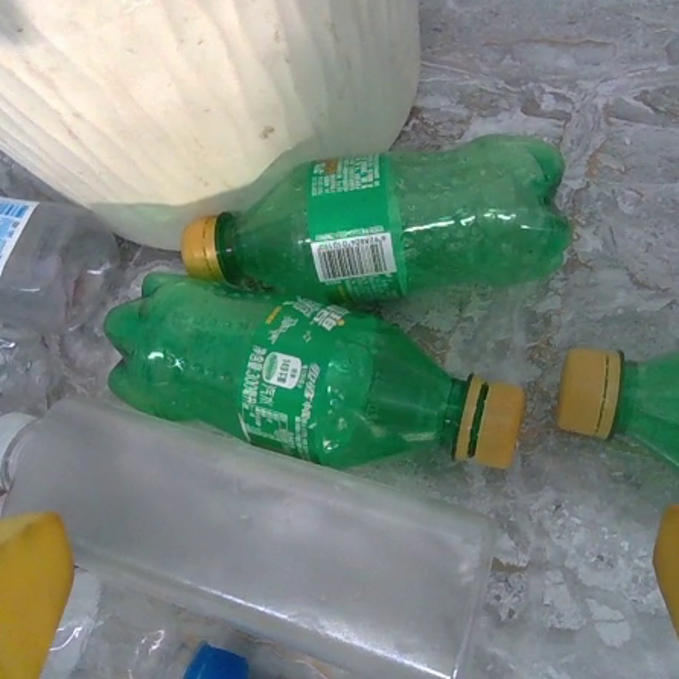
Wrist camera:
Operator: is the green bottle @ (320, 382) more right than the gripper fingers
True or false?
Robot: False
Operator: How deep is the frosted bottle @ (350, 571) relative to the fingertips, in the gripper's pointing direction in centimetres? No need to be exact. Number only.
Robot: 6
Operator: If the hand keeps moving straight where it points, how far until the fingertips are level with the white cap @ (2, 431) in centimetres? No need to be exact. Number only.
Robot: 13
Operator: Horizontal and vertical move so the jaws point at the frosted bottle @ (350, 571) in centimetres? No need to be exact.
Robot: 0 to the left and 8 down
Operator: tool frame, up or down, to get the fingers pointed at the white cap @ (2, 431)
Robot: down
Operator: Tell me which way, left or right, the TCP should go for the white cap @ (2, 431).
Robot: left
